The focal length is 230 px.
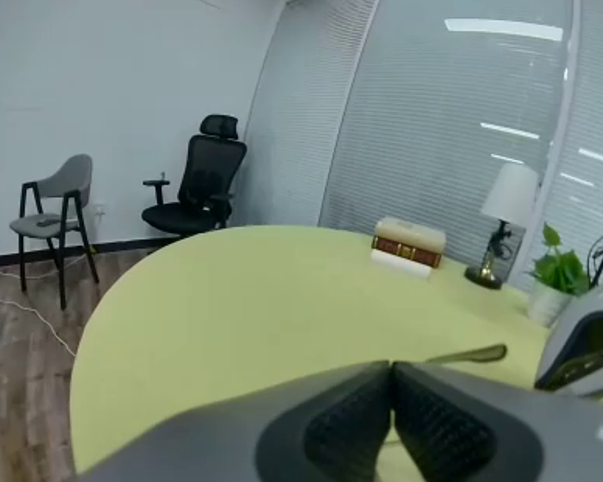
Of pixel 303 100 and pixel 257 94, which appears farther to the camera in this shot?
pixel 257 94

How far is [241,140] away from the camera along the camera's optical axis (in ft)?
7.004

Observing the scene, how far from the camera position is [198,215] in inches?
72.73

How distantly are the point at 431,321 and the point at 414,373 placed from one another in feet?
1.079

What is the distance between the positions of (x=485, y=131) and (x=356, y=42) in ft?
3.220

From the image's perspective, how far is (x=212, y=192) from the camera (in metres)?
1.948

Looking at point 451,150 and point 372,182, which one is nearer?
point 451,150

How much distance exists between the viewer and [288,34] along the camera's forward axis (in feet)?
5.444

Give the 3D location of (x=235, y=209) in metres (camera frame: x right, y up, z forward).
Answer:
(-0.624, 0.294, 2.285)

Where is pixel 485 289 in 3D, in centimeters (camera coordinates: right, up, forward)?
(50.4, -14.4, 51.0)

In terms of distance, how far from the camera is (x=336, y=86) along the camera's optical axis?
1285 mm

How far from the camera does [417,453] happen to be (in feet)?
0.213

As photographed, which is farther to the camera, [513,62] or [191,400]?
[513,62]

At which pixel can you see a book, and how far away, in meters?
[406, 241], 0.655 meters

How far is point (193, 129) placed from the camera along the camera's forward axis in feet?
6.420

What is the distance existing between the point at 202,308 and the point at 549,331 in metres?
0.674

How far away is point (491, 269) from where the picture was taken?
54.8 cm

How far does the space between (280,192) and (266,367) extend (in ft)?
5.137
